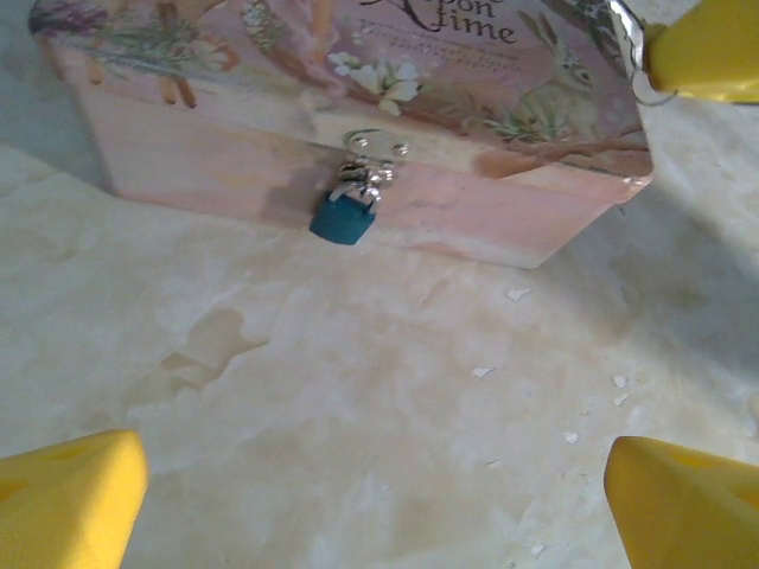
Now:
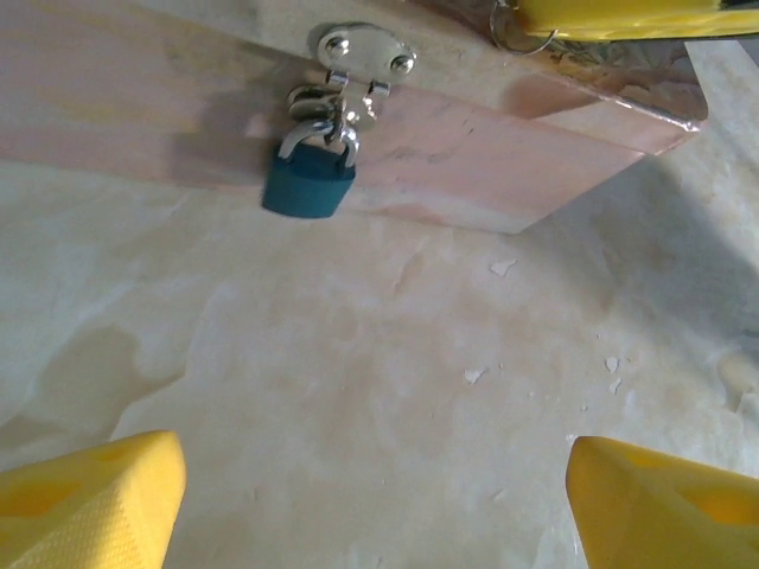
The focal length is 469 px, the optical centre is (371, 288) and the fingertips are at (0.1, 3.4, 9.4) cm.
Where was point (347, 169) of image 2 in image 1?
[371, 212]
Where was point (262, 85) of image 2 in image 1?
[323, 164]
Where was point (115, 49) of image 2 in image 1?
[245, 149]
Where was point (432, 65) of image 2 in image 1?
[419, 149]
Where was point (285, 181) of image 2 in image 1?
[327, 216]
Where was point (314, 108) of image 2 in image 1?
[352, 175]
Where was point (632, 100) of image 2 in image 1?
[571, 164]
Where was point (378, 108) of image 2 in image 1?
[395, 175]
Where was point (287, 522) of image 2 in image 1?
[325, 446]
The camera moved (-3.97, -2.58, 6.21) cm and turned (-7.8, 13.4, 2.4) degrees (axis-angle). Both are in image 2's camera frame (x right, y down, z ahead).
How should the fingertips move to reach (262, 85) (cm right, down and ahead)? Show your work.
Same point in image 1: (323, 164)
Lens distortion: small
Corrected for the turn = (323, 164) rotated by (7.8, -13.4, -2.4) degrees = (194, 88)
Shift in x = 194 - 262 = -68 px
Pixels from centre = 194 - 371 = -177 px
Depth = (focal length · move right - pixels from centre · move ahead) / shift = (469 · (-3.97) - (-177) · 6.21) / (-68) = (-1861.93 - (-1099.17)) / (-68) = -762.76 / (-68) = 11.2 cm
Right of the camera = (x - centre x) · depth / focal length = (262 - 371) · 11.2 / 469 = -2.6 cm
Down from the camera = (y - centre y) · depth / focal length = (85 - 288) · 11.2 / 469 = -4.8 cm
From the fingertips = (right, down, depth) - fingertips = (-2.6, -4.8, 11.2) - (0.1, 3.4, 9.4) = (-2.7, -8.2, 1.8) cm
Would the fingertips close on that exact spot? no
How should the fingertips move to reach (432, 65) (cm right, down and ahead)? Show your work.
Same point in image 1: (419, 149)
Lens distortion: small
Corrected for the turn = (419, 149) rotated by (7.8, -13.4, -2.4) degrees = (301, 75)
Shift in x = 301 - 432 = -131 px
Pixels from centre = 301 - 371 = -70 px
Depth = (focal length · move right - pixels from centre · move ahead) / shift = (469 · (-3.97) - (-70) · 6.21) / (-131) = (-1861.93 - (-434.7)) / (-131) = -1427.23 / (-131) = 10.9 cm
Right of the camera = (x - centre x) · depth / focal length = (432 - 371) · 10.9 / 469 = 1.4 cm
Down from the camera = (y - centre y) · depth / focal length = (65 - 288) · 10.9 / 469 = -5.2 cm
From the fingertips = (right, down, depth) - fingertips = (1.4, -5.2, 10.9) - (0.1, 3.4, 9.4) = (1.3, -8.6, 1.5) cm
Would the fingertips close on that exact spot? no
